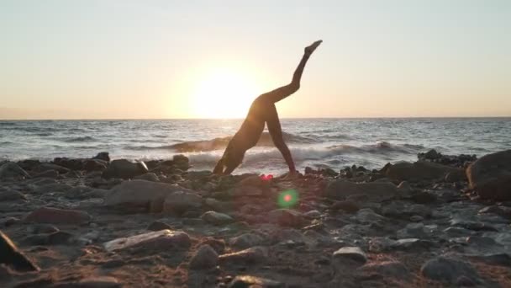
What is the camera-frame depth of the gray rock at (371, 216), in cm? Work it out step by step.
Opposite edges: (355, 217), (383, 217)
Real size across the view ≈ 26.2 cm
Size in the image = 383 - 355 = 28 px
Focal length ≈ 410 px
Distance = focal length · real size / size in the image = 410 · 26.2 / 28 = 383.6 cm
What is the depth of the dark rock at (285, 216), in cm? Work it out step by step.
Opposite edges: (268, 216), (305, 219)
Real size across the view ≈ 31.8 cm
Size in the image = √((305 - 268)² + (219 - 216)²) = 37 px
Distance = focal length · real size / size in the image = 410 · 31.8 / 37 = 352.4 cm
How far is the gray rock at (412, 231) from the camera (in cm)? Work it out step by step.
Opposite edges: (397, 232), (428, 233)
Real size across the view ≈ 24.9 cm
Size in the image = √((428 - 397)² + (233 - 232)²) = 31 px
Distance = focal length · real size / size in the image = 410 · 24.9 / 31 = 329.3 cm
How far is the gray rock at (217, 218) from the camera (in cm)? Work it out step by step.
Opposite edges: (201, 215), (231, 222)
Real size across the view ≈ 27.4 cm
Size in the image = √((231 - 201)² + (222 - 215)²) = 31 px
Distance = focal length · real size / size in the image = 410 · 27.4 / 31 = 362.4 cm
